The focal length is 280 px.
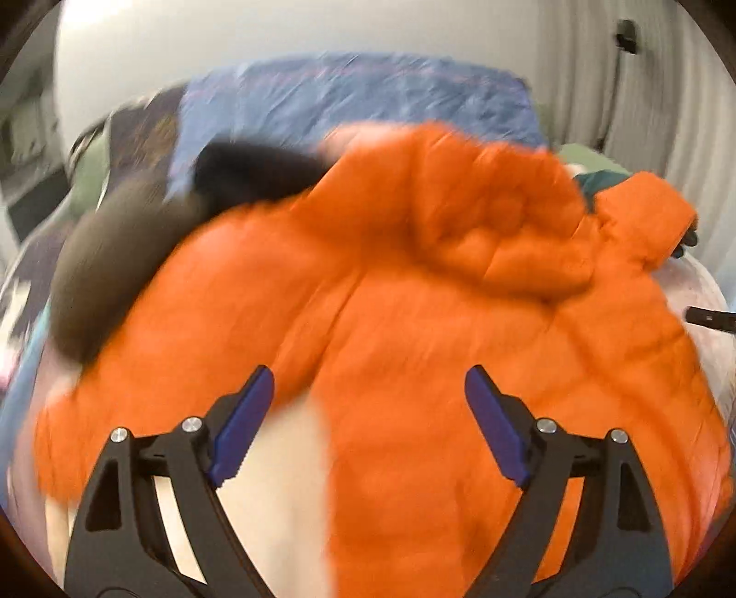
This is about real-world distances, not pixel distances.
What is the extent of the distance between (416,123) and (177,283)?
1015mm

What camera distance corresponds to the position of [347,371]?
17.6cm

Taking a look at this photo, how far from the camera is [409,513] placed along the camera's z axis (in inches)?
4.34

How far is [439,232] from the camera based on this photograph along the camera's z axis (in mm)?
258

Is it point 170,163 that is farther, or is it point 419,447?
point 170,163

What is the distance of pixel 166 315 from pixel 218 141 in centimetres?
16.9

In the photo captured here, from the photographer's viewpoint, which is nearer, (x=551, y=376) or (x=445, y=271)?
(x=551, y=376)

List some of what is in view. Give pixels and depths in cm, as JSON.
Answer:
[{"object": "jacket", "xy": [437, 322], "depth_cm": 20.9}]

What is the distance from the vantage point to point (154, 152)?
745 millimetres

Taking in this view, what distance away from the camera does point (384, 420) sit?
0.15 m

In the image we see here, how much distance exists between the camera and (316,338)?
19.0 cm

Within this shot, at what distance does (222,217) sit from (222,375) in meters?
0.14

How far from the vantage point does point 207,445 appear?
0.06 m

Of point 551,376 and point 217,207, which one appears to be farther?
point 217,207

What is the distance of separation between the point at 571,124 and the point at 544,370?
5.240 feet

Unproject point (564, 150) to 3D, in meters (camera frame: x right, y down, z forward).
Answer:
(0.948, -0.689, 0.997)

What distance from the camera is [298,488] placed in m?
0.14

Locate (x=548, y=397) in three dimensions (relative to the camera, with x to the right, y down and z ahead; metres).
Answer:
(0.116, 0.068, 0.147)
